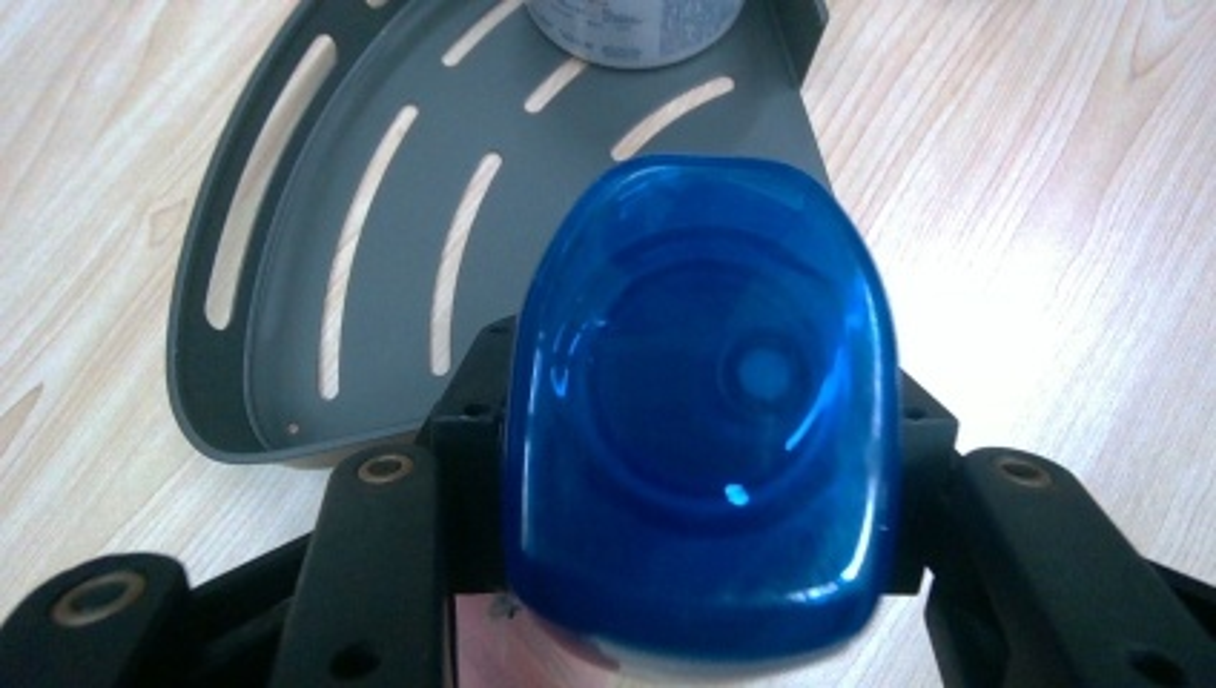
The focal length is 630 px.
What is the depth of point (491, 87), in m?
0.24
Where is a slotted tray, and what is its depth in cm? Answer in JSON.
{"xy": [256, 411], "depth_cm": 21.5}
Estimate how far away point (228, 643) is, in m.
0.06
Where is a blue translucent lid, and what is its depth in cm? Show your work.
Pixel: (698, 500)
Endpoints: (509, 409), (896, 409)
Apparent size = 896 − 509 = 387 px
Actual size ≈ 4.7 cm
Depth = focal length × actual size / apparent size = 630 × 4.7 / 387 = 7.7 cm
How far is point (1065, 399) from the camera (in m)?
0.21
